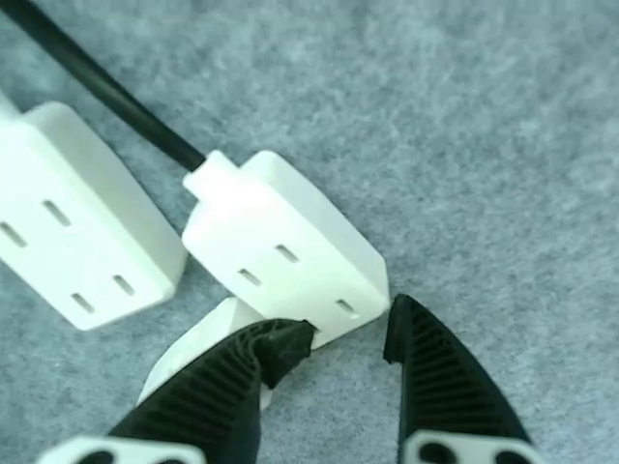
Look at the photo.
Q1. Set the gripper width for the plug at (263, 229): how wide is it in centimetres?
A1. 4.4

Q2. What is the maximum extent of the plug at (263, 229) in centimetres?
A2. 7.5

